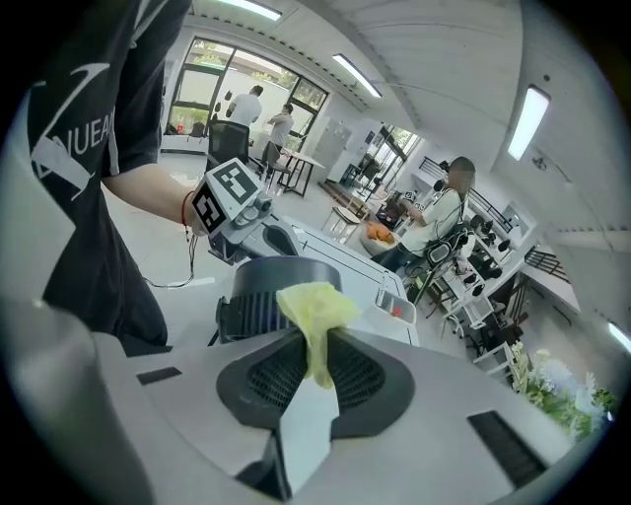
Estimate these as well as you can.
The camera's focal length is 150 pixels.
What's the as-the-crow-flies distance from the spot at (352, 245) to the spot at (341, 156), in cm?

Estimated: 327 centimeters.

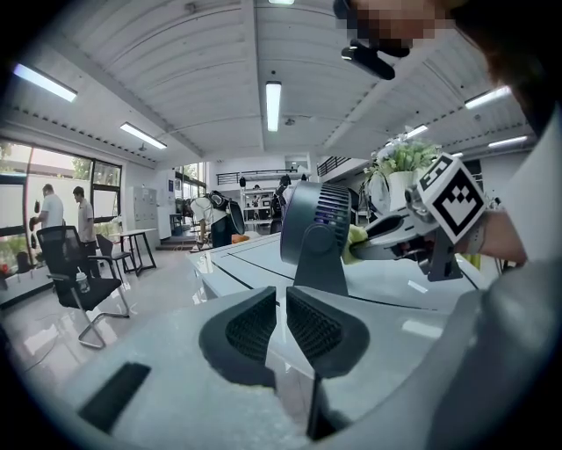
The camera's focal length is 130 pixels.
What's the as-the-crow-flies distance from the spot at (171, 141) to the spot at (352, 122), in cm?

Estimated: 421 centimeters.

